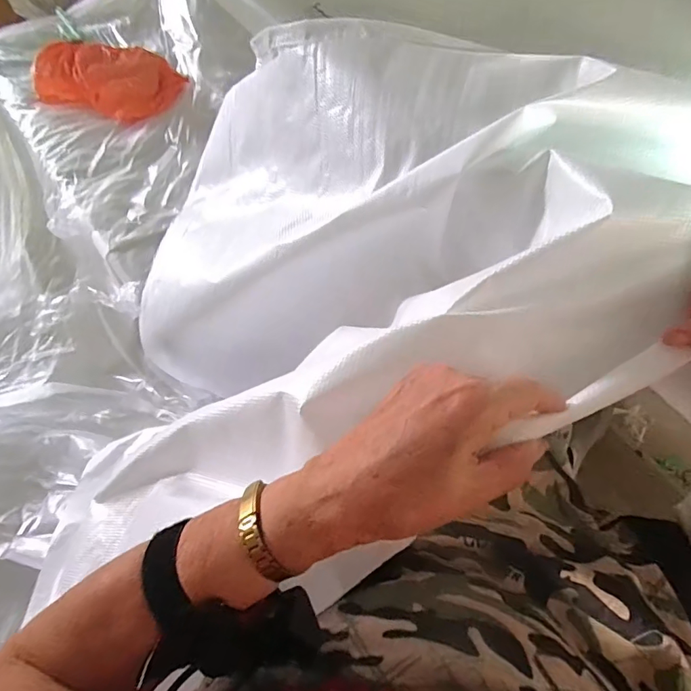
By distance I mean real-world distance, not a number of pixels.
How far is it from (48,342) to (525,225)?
114.6 centimetres

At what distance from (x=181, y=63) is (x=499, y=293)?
82.3 cm

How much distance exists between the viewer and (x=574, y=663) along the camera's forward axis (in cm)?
32.1

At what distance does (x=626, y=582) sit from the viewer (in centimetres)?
38.2

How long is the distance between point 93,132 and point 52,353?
569 mm

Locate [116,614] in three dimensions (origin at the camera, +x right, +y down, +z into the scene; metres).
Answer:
(-0.116, 0.136, 0.243)

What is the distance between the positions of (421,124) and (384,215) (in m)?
0.075

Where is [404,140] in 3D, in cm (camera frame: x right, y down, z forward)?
(4.8, -16.6, 38.7)

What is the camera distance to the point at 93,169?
0.772 meters

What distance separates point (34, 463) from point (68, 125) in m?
0.668

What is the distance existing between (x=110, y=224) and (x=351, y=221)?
19.17 inches

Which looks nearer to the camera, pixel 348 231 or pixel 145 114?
pixel 348 231

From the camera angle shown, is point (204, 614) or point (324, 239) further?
point (324, 239)

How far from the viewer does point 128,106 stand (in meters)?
0.802

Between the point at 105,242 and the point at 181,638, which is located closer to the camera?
the point at 181,638

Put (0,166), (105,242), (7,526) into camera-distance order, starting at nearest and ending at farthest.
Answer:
(105,242), (7,526), (0,166)

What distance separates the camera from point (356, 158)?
1.380ft

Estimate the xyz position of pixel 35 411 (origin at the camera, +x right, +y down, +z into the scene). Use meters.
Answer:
(-0.659, 0.140, 1.017)

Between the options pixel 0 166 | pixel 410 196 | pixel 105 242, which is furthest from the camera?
pixel 0 166

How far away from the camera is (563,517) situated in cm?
47.0

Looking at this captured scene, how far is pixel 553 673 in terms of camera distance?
0.968 ft

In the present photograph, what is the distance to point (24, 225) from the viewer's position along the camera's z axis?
119.6 cm

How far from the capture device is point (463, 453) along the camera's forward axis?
21.3 centimetres
